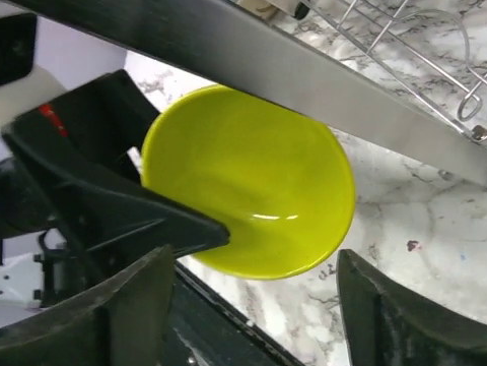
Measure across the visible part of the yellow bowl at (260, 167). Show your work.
Physical size ≈ 11.3 cm
Edges: (143, 147), (348, 227)
Apparent size = √((348 - 143)² + (227 - 147)²) = 220 px
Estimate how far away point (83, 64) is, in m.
0.740
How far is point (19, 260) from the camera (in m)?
0.492
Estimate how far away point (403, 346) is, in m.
0.084
